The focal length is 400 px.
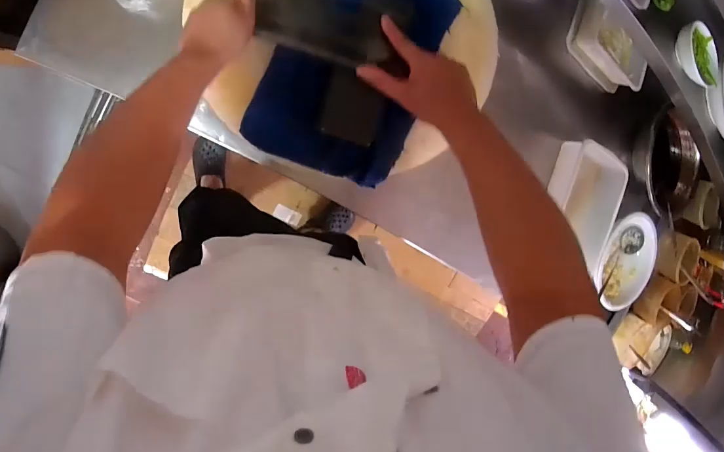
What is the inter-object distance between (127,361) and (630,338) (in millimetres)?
1139

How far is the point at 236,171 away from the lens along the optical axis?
1328 millimetres

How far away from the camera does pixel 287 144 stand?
1.843ft

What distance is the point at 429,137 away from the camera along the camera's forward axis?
1.926ft

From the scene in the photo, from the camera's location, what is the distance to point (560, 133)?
0.841 meters

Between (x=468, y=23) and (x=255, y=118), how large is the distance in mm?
363

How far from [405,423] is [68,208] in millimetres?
279

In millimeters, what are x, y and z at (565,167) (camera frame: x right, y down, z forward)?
(390, -117, 693)

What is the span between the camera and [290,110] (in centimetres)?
54.5

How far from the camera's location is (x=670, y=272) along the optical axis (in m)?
0.865

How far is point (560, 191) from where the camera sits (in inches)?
27.45

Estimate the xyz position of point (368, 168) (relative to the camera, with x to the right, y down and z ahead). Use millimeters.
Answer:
(10, -81, 569)

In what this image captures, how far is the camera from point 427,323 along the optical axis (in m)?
0.362

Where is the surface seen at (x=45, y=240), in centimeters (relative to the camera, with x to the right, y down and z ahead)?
(-23.1, 0.5, 22.9)

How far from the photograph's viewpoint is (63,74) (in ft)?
1.573
